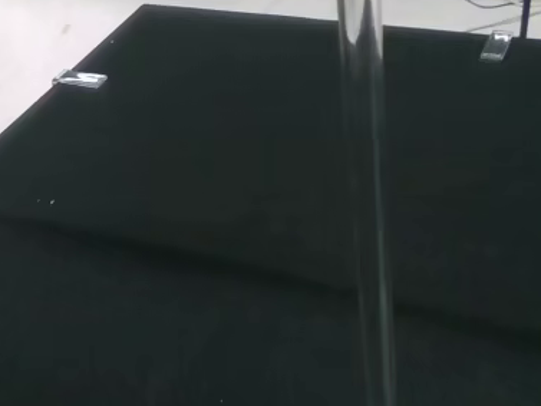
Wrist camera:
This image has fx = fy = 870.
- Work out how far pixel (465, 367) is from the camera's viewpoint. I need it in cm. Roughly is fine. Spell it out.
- Forty-seven centimetres
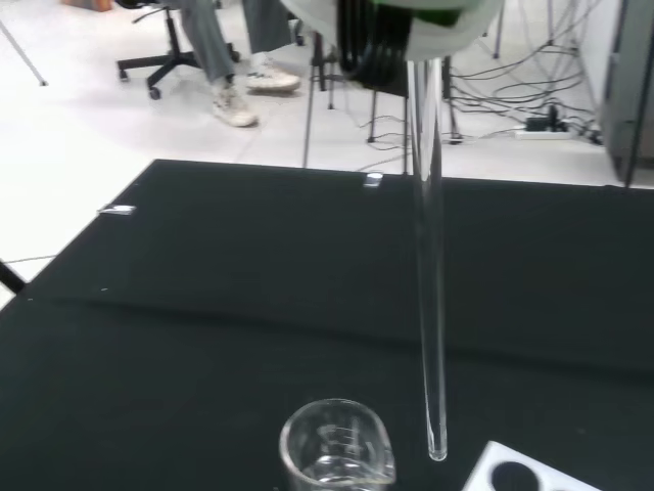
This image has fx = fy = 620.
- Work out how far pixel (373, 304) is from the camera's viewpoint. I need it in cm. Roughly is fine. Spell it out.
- Sixty-five centimetres
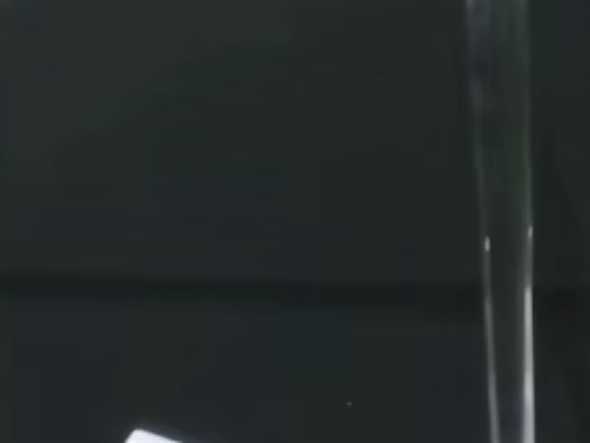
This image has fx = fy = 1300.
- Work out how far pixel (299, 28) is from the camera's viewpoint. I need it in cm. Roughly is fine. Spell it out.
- Eighty-one centimetres
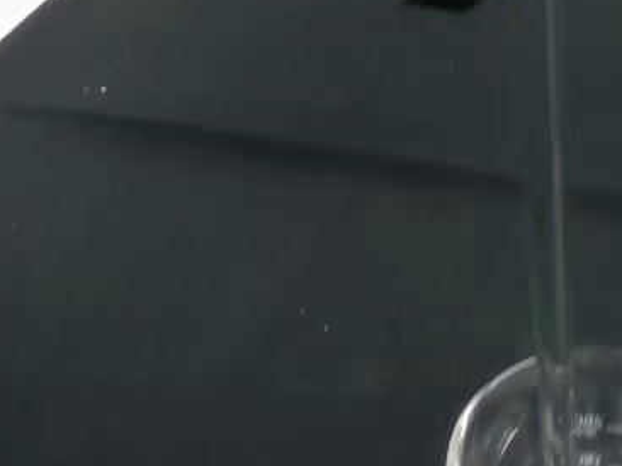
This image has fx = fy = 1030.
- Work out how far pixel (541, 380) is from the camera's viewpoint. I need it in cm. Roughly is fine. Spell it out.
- Twenty-five centimetres
